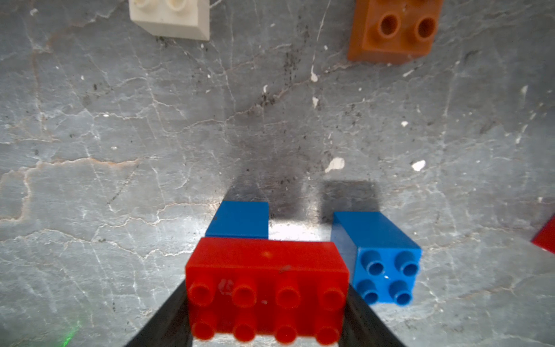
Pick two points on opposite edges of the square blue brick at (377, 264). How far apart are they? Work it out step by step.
Physical size ≈ 4.9 cm
Endpoints: (377, 302), (378, 212)
Apparent size = √((378 - 377)² + (302 - 212)²) = 90 px
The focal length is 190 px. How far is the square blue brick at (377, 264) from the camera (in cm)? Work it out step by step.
Depth = focal length × physical size / apparent size = 190 × 4.9 / 90 = 10.3 cm
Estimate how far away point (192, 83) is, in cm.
11.4
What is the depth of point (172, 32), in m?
0.099
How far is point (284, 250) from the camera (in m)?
0.087
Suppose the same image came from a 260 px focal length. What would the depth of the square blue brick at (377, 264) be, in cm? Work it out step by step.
Depth = focal length × physical size / apparent size = 260 × 4.9 / 90 = 14.2 cm
